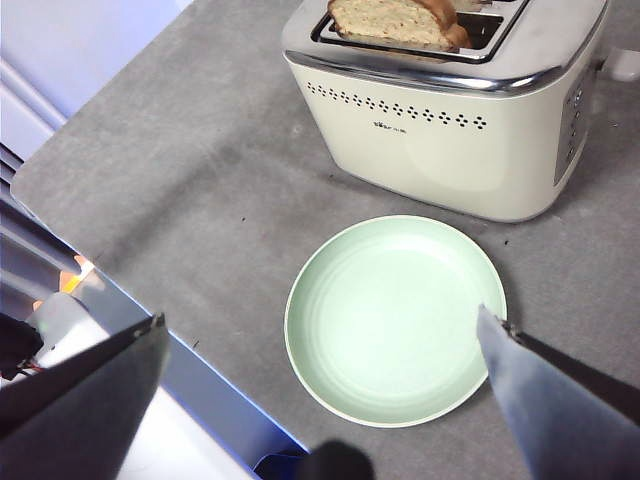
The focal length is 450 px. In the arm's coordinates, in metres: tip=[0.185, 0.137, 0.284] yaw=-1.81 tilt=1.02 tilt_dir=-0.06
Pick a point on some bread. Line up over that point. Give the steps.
Bread: at (414, 24)
Going straight down, the gripper lands at: (424, 475)
Offset right in the picture ≈ 0.045 m (measured parallel to the ground, though from here the point appears left of the landing spot)
Offset up in the picture ≈ 0.258 m
Picture right, in the arm's axes = (cos(yaw), sin(yaw)) = (cos(-1.81), sin(-1.81)) = (-0.237, -0.972)
Picture up, in the arm's axes = (-sin(yaw), cos(yaw)) = (0.972, -0.237)
Move = offset right × picture right + offset up × picture up = 0.045 × (-0.237, -0.972) + 0.258 × (0.972, -0.237) = (0.240, -0.105) m
Goal = tip + move = (0.185, 0.137) + (0.240, -0.105) = (0.425, 0.032) m
Distance to move = √(0.240² + (-0.105)²) = 0.262 m
Already lined up (within 0.02 m)? 0.262 ≥ 0.02, so no
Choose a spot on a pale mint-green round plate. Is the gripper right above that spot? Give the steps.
Pale mint-green round plate: at (383, 347)
Going straight down, the gripper lands at: (424, 475)
Offset right in the picture ≈ -0.023 m
Offset up in the picture ≈ 0.102 m
Picture right, in the arm's axes = (cos(yaw), sin(yaw)) = (cos(-1.81), sin(-1.81)) = (-0.237, -0.972)
Picture up, in the arm's axes = (-sin(yaw), cos(yaw)) = (0.972, -0.237)
Move = offset right × picture right + offset up × picture up = -0.023 × (-0.237, -0.972) + 0.102 × (0.972, -0.237) = (0.105, -0.002) m
Goal = tip + move = (0.185, 0.137) + (0.105, -0.002) = (0.290, 0.135) m
Distance to move = √(0.105² + (-0.002)²) = 0.105 m
Lined up (within 0.02 m)? 0.105 ≥ 0.02, so no
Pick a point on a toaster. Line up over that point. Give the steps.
Toaster: at (476, 130)
Going straight down, the gripper lands at: (424, 475)
Offset right in the picture ≈ 0.077 m
Offset up in the picture ≈ 0.203 m
Picture right, in the arm's axes = (cos(yaw), sin(yaw)) = (cos(-1.81), sin(-1.81)) = (-0.237, -0.972)
Picture up, in the arm's axes = (-sin(yaw), cos(yaw)) = (0.972, -0.237)
Move = offset right × picture right + offset up × picture up = 0.077 × (-0.237, -0.972) + 0.203 × (0.972, -0.237) = (0.179, -0.123) m
Goal = tip + move = (0.185, 0.137) + (0.179, -0.123) = (0.364, 0.014) m
Distance to move = √(0.179² + (-0.123)²) = 0.217 m
Already lined up (within 0.02 m)? 0.217 ≥ 0.02, so no
